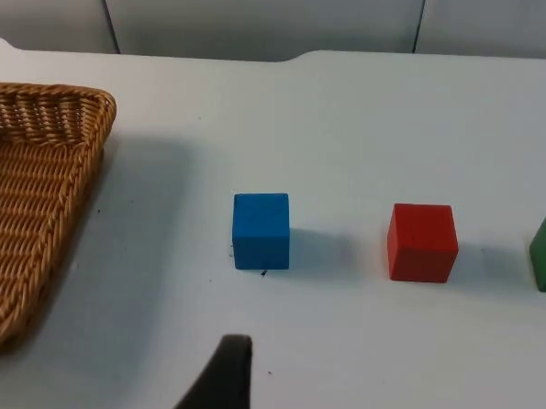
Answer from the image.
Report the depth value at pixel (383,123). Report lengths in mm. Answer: ~631 millimetres
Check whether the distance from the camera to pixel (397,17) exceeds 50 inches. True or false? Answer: false
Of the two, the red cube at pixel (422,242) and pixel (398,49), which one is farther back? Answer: pixel (398,49)
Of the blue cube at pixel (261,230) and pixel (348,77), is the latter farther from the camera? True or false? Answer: true
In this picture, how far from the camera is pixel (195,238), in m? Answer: ~0.528 metres
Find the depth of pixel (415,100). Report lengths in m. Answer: ~0.656 metres
